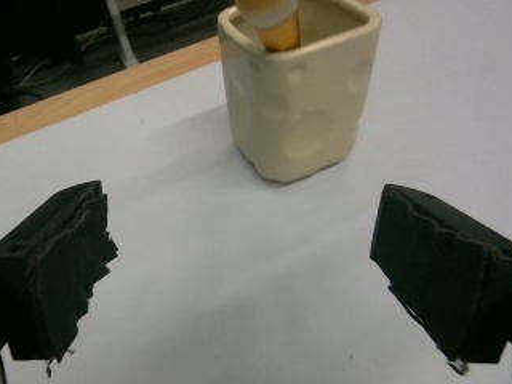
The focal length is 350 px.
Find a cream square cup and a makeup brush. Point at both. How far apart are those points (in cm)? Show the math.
Cream square cup: pixel (296, 90), depth ≈ 19.9 cm
Makeup brush: pixel (271, 16), depth ≈ 16.6 cm
Difference across the image ≈ 3.3 cm
Depth difference = 19.9 - 16.6 = 3.3 cm
Straight-line distance = sqrt(difference across the image^2 + depth difference^2) = sqrt(3.3^2 + 3.3^2) = 4.7 cm
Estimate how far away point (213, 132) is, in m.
0.32
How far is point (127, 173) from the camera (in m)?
0.30
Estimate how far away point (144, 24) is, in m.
1.94
